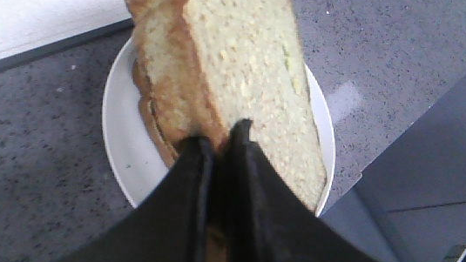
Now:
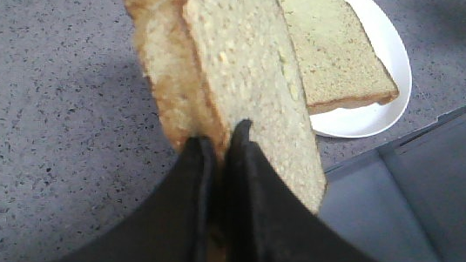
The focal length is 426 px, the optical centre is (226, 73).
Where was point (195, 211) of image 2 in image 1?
on the gripper
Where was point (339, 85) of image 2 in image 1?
hidden
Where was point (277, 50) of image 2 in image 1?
moved
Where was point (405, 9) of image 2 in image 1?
[322, 31]
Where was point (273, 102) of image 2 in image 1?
moved
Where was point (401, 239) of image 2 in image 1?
hidden
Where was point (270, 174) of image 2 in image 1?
on the gripper
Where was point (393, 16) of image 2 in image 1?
[310, 45]
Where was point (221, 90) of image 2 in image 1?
moved
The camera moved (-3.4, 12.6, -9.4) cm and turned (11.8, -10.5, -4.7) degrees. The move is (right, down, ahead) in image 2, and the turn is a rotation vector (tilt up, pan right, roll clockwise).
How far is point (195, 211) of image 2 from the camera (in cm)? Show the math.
Match in image 1: it moves with the camera, so can't triangulate
Estimated depth ~ 8.1 cm
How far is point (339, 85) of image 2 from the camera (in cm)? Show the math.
Match in image 1: hidden, so can't triangulate
Estimated depth ~ 35.5 cm
